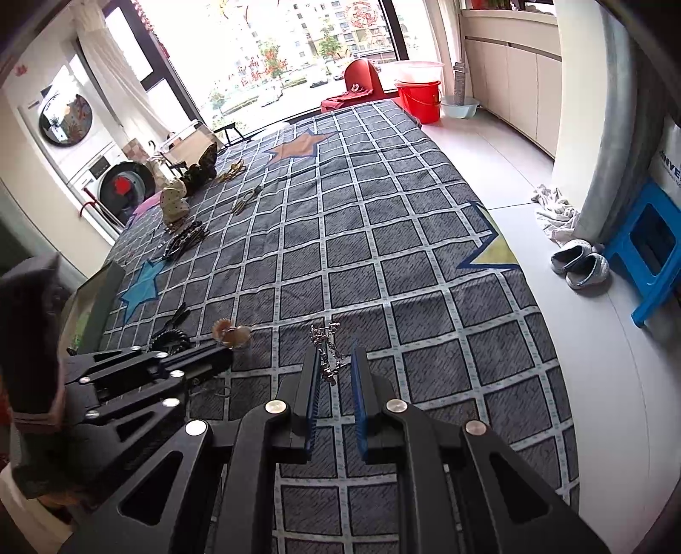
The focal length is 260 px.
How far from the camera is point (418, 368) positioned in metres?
0.151

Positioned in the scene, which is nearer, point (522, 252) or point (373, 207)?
point (373, 207)

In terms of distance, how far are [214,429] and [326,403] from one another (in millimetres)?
99

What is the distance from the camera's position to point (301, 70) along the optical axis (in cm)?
150.3

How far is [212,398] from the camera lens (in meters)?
0.180

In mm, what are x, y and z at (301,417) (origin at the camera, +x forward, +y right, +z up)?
(74, -10, -39)

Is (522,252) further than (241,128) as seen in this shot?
No

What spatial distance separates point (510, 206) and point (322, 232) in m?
1.050

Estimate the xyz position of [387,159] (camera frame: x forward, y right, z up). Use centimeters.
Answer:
(29.6, 6.8, 16.6)

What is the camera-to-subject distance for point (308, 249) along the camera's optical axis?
0.239 meters

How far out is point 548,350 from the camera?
11.9 centimetres

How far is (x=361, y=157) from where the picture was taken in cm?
31.4

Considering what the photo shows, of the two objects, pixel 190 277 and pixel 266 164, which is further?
pixel 266 164

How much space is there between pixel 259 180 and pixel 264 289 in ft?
0.746

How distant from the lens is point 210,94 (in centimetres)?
154.7

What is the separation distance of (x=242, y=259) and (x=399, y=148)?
0.249 meters

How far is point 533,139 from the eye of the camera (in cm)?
98.7

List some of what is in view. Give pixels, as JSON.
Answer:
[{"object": "silver chain necklace", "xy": [327, 345]}]
